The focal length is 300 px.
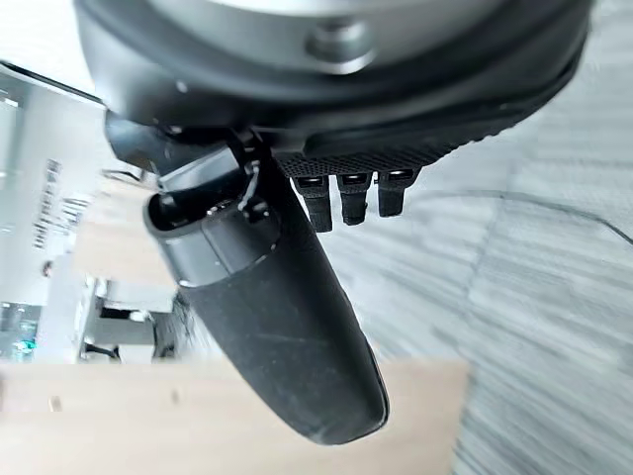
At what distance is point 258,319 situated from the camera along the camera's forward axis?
2.63 inches

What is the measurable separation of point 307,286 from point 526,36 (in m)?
0.06

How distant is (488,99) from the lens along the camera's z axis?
54 millimetres

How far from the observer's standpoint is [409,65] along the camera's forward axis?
0.05m

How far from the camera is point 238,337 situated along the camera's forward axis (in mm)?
69

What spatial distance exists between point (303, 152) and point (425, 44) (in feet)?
0.10

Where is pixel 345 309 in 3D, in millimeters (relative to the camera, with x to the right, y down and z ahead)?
(8, 16, 79)

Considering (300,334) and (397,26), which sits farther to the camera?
(300,334)

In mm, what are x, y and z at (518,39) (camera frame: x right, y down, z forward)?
(31, -32, 46)

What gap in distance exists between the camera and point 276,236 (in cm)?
6.4

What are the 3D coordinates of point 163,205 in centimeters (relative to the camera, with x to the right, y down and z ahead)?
(-3.2, -0.9, 6.4)

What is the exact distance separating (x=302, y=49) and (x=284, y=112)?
11mm

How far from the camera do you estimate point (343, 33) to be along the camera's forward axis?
0.147ft

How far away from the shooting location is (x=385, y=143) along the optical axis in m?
0.07

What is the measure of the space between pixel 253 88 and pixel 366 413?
8.4 centimetres

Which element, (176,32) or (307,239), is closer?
(176,32)

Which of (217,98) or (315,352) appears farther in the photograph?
(315,352)

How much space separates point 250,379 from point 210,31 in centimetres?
7.3

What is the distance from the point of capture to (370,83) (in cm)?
5.1

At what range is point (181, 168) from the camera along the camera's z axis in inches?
2.37
